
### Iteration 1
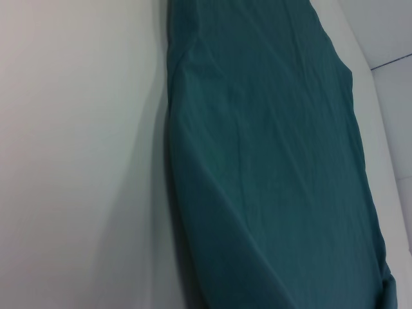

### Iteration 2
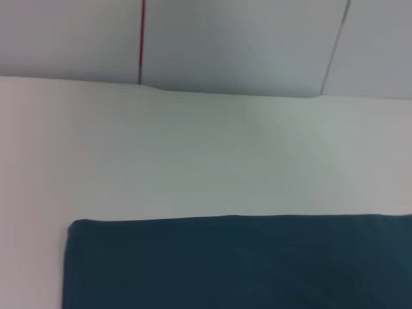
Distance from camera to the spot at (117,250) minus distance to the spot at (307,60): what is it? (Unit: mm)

Approx. -430 millimetres

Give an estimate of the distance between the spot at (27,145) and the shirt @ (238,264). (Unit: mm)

Approx. 336 millimetres

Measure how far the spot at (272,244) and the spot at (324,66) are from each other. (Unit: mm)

Approx. 532 millimetres

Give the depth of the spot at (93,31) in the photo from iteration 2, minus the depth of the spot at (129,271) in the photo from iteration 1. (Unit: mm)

554 millimetres

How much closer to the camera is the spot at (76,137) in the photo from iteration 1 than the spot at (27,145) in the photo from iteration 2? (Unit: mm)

365 millimetres

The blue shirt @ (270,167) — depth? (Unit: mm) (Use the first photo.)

Approx. 354 millimetres

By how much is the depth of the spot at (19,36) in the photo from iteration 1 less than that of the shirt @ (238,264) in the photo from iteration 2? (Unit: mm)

228 millimetres

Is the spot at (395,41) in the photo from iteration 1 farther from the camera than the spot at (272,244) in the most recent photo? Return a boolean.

True

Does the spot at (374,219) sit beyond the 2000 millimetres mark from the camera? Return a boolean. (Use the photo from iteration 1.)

False

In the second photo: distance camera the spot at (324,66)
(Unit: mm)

Approx. 837 millimetres

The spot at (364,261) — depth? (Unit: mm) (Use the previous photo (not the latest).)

Approx. 527 millimetres

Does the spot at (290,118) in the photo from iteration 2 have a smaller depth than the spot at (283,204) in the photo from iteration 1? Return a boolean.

False

